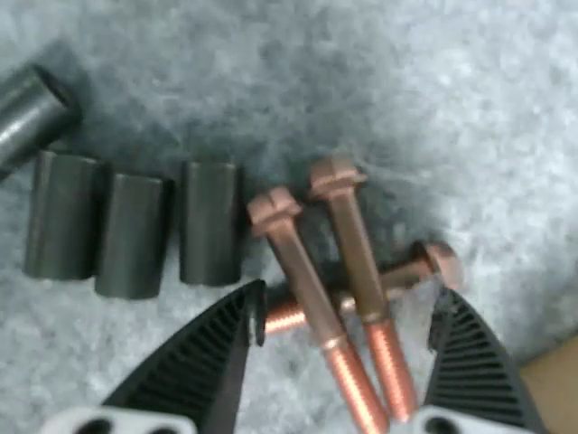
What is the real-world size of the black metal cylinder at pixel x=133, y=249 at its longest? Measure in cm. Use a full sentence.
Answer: The maximum extent of the black metal cylinder at pixel x=133, y=249 is roughly 3.4 cm.
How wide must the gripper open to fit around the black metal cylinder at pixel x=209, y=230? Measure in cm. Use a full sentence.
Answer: From the image, the width of the black metal cylinder at pixel x=209, y=230 is estimated at 1.6 cm.
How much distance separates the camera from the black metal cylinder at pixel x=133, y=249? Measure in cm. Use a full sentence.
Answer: In this image, the depth of the black metal cylinder at pixel x=133, y=249 is roughly 11.0 cm.
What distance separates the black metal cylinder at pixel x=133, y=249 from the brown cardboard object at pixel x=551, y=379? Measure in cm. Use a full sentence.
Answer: The distance separating the black metal cylinder at pixel x=133, y=249 and the brown cardboard object at pixel x=551, y=379 is roughly 13.5 cm.
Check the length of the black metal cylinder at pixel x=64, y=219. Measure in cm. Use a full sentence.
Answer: Based on the photo, the length of the black metal cylinder at pixel x=64, y=219 is estimated at 3.3 cm.
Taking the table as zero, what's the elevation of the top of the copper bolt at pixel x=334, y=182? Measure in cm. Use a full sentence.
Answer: Measured up from the table, the highest point of the copper bolt at pixel x=334, y=182 is at 1.8 cm.
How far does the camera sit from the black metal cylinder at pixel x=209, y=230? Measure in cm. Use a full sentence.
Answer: The black metal cylinder at pixel x=209, y=230 lies at roughly 11.2 cm from the camera.
